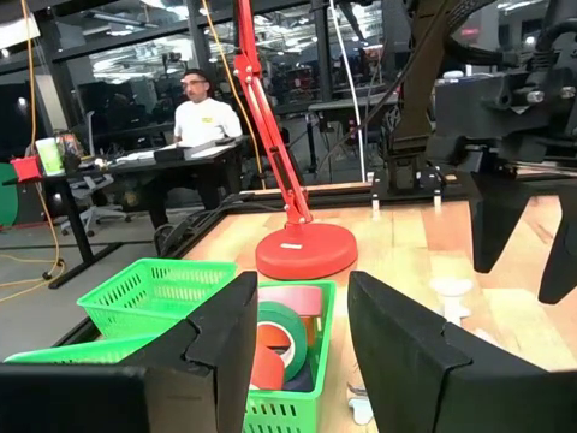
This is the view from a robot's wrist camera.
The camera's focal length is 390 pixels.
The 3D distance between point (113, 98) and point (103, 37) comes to 22.4 inches.
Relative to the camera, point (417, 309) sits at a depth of 3.1 inches.
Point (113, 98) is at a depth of 147.7 inches.
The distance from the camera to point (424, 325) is 2.8 inches.
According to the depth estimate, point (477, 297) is 17.0 inches from the camera.
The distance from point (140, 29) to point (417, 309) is 168.3 inches.
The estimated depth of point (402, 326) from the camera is 2.8 inches.
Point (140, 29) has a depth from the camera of 144.1 inches.
